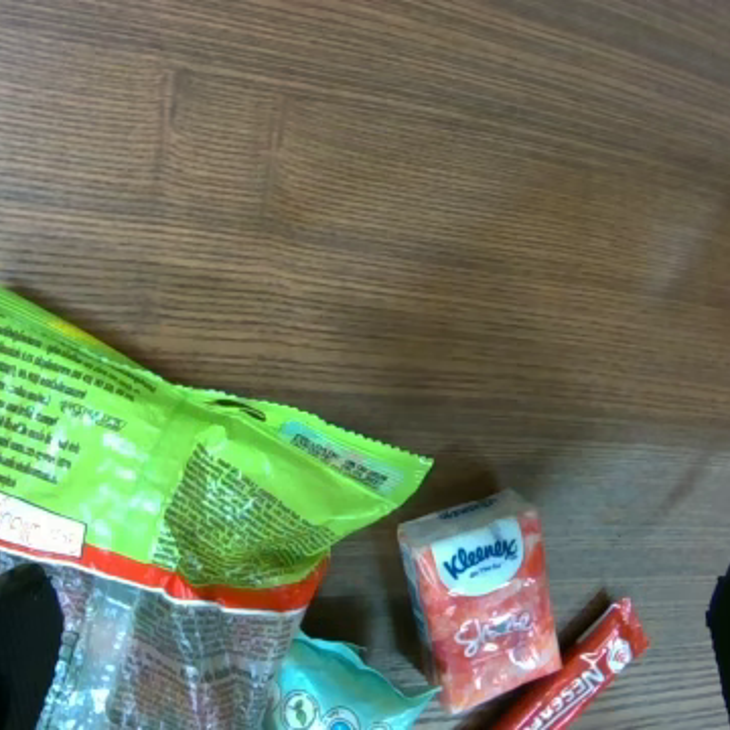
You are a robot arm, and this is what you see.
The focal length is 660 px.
1. Placing cropped thumbnails of the green packet near (181, 493) and the red packet near (471, 546) side by side in their original left-to-right order, which would be at the right end, the green packet near (181, 493) or the red packet near (471, 546)?
the red packet
2. If you cropped rows off the bottom of the photo one at a time, which of the teal packet near (335, 696) or the red packet near (471, 546) would disappear first?
the teal packet
3. If the green packet near (181, 493) were pushed farther away from the gripper in the camera view, which side of the gripper would it end up on, left or right?
left
4. Does nudging the teal packet near (335, 696) on its right side, as the camera sees it, move it closer or farther, relative to the red packet near (471, 546)?
farther
